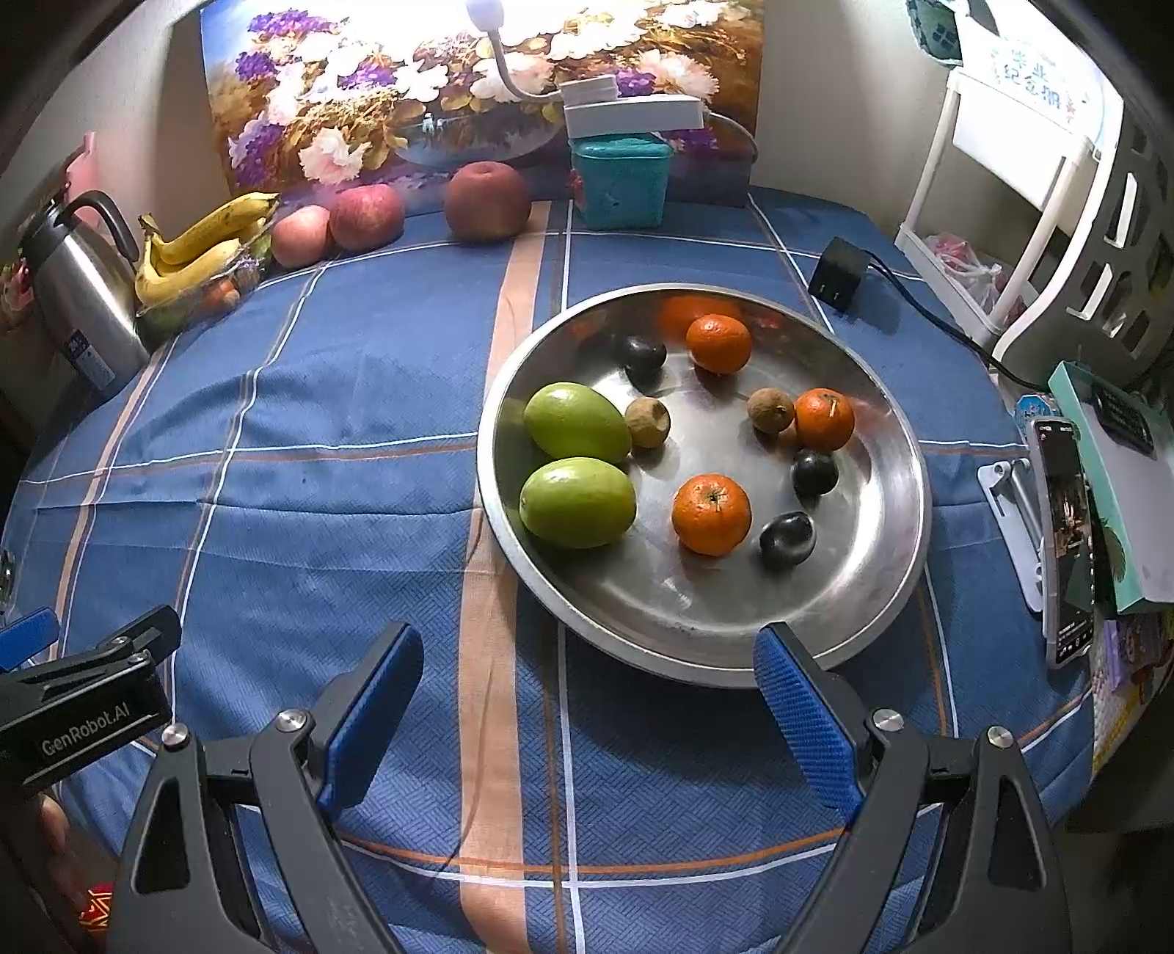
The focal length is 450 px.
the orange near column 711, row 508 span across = 3.6 centimeters
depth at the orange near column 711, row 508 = 18.8 centimeters
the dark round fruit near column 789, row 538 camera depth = 19.0 centimeters
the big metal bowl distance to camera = 19.5 centimeters
